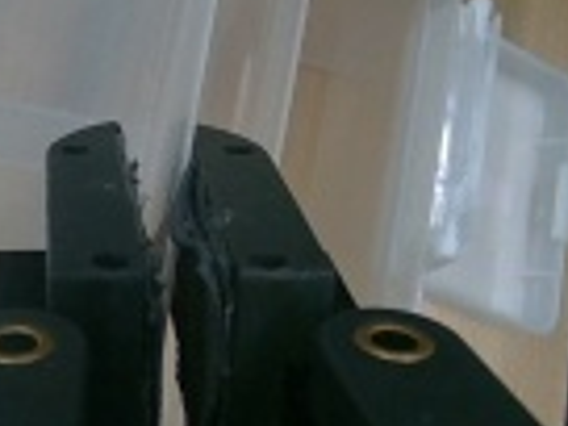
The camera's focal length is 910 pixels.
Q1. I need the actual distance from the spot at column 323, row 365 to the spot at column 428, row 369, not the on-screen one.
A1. 0.8 cm

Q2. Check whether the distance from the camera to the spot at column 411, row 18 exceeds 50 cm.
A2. no

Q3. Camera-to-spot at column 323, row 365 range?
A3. 7.7 cm

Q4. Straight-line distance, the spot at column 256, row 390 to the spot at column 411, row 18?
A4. 16.3 cm

